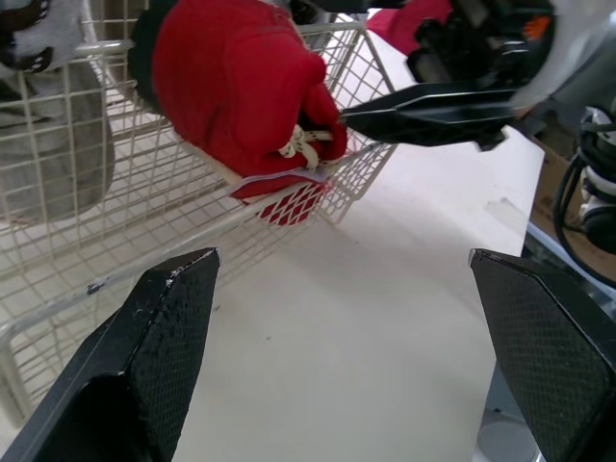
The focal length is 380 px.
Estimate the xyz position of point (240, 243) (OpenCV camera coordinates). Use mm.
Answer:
(-48, 9, 263)

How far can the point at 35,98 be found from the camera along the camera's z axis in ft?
0.42

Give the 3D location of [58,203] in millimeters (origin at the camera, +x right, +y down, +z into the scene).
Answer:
(-123, -13, 183)

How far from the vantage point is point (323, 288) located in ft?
0.88

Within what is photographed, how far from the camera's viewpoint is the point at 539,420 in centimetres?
7.1

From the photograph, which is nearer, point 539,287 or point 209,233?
point 539,287

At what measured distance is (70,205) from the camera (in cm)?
18.9

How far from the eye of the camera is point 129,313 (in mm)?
65

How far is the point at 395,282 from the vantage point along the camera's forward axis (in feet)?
0.98

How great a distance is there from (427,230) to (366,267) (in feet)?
0.31

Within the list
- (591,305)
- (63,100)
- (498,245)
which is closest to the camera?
(591,305)

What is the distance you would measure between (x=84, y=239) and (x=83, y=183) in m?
0.05

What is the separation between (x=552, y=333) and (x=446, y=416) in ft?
0.66

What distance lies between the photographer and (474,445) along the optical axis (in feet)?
0.77

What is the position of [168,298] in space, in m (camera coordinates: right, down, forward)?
(-0.025, 0.012, 0.068)

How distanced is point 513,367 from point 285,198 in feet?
0.44

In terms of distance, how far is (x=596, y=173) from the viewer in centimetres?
30.0

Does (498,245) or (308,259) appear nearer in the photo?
(308,259)

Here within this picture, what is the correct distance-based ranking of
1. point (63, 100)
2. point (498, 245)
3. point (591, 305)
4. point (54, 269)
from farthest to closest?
point (498, 245) > point (54, 269) > point (63, 100) > point (591, 305)

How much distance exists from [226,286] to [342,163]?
0.351 ft

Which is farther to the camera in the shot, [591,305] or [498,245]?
[498,245]

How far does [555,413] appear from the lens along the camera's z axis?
66 millimetres

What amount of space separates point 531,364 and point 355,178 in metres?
0.25
